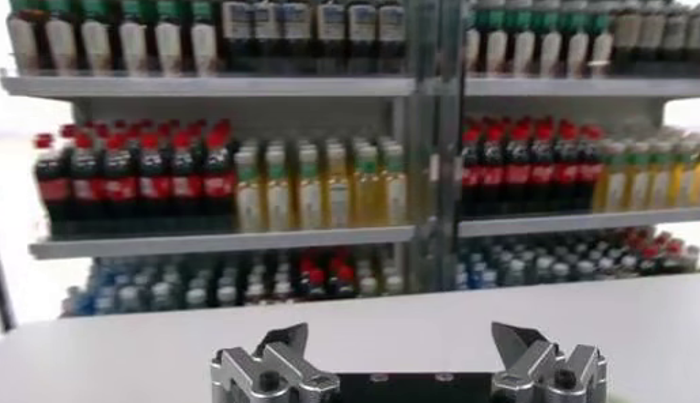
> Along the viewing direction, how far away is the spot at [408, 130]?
Depth: 45.9 inches.
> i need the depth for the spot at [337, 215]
It's about 44.1 inches away.
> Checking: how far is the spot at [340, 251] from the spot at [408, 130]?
Straight line: 15.4 inches.
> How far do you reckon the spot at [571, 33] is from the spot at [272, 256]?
About 40.1 inches, straight-line.
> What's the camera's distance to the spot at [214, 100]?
It's 52.6 inches away.
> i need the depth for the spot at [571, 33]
45.0 inches.
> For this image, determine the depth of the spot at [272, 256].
I'd say 52.7 inches.
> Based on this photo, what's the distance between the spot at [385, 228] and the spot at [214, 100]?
My estimate is 25.0 inches.
